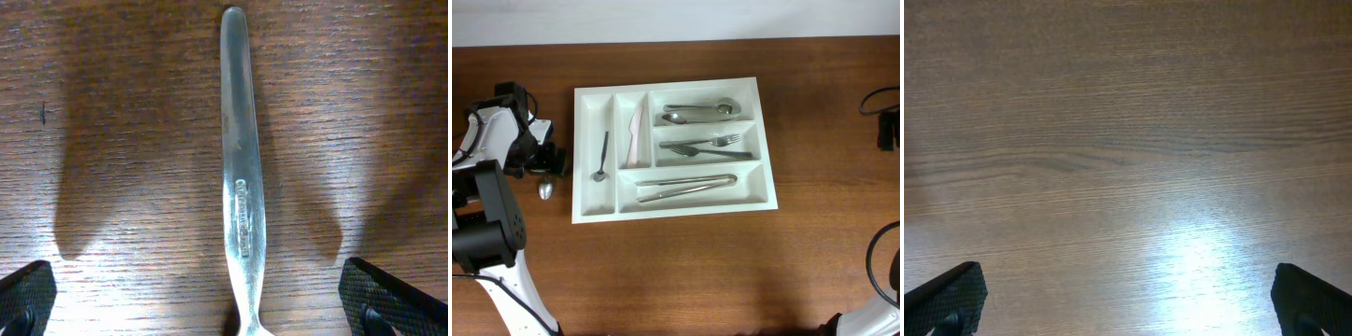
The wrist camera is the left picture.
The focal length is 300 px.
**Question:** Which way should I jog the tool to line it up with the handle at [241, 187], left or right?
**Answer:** right

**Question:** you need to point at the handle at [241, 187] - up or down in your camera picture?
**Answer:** up

